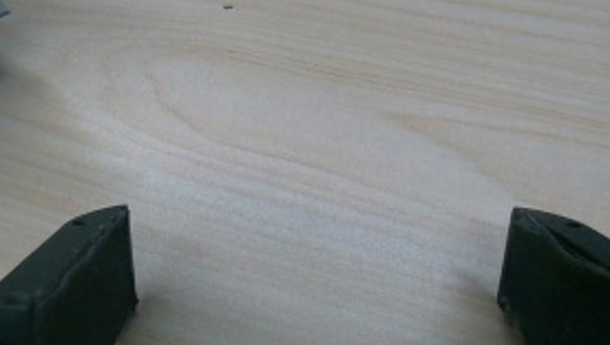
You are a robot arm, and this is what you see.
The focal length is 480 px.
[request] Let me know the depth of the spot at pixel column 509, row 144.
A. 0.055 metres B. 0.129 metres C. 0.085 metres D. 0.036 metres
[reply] B
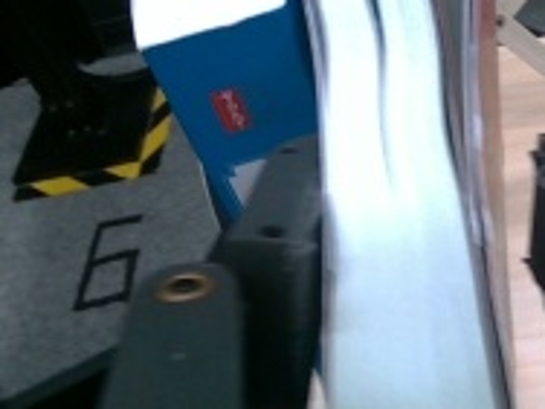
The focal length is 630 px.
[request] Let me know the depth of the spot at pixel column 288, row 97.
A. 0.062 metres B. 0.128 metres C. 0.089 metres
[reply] B
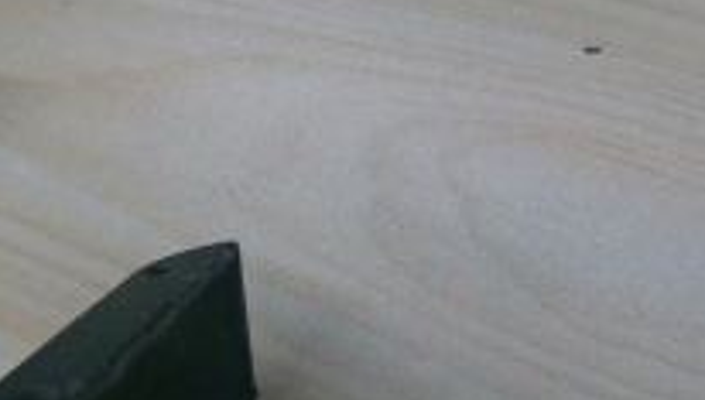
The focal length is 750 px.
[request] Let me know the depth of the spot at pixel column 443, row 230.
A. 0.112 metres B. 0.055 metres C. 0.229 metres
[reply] A
